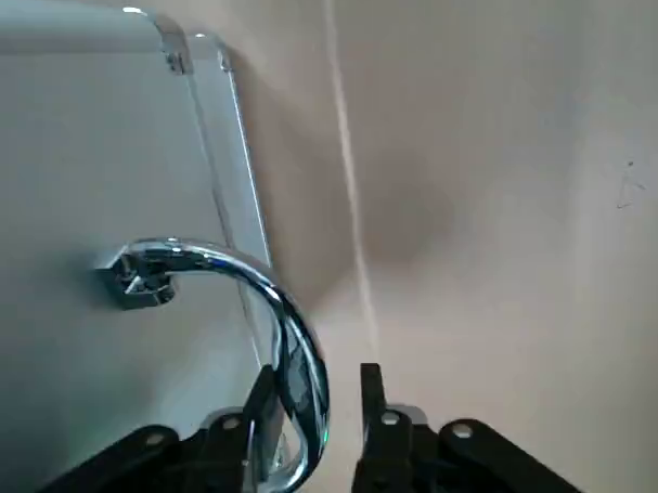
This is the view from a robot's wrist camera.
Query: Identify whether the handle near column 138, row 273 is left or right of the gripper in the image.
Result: From what I can see, left.
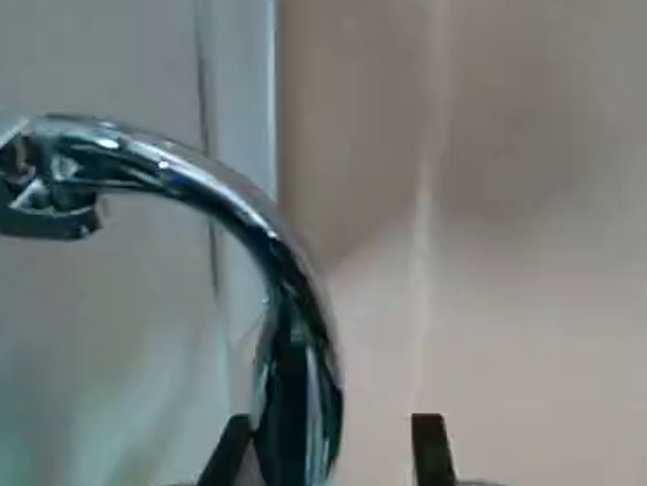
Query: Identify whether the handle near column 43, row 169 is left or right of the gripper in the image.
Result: From what I can see, left.
